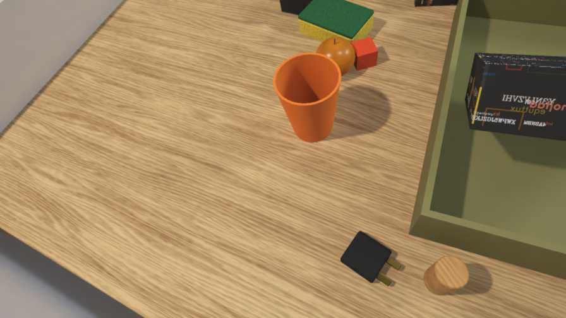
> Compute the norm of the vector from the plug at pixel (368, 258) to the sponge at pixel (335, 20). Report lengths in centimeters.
38.1 centimeters or so.
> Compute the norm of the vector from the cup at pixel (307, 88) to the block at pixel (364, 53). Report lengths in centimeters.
11.5 centimeters or so.
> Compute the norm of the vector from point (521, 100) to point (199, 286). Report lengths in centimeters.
40.8 centimeters or so.
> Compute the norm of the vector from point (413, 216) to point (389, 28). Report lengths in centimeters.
34.1 centimeters or so.
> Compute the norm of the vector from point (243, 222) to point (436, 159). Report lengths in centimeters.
25.3 centimeters or so.
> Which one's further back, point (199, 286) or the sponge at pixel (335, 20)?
The sponge at pixel (335, 20), by depth.
